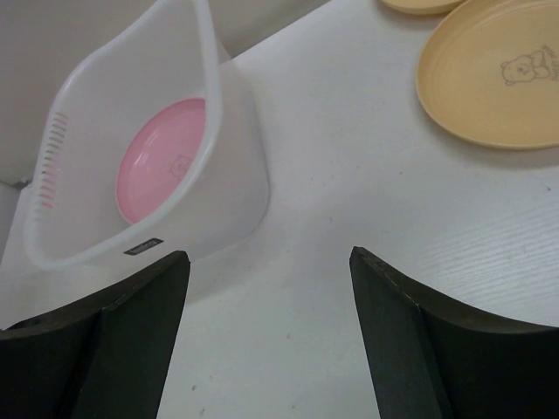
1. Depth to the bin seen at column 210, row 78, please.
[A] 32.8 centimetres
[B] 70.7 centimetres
A
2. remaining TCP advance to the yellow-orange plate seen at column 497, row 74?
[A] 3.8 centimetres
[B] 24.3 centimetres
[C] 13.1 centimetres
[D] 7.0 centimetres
B
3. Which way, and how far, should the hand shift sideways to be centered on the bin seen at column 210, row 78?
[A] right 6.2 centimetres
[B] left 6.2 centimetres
B
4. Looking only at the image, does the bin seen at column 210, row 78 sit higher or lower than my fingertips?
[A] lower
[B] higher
B
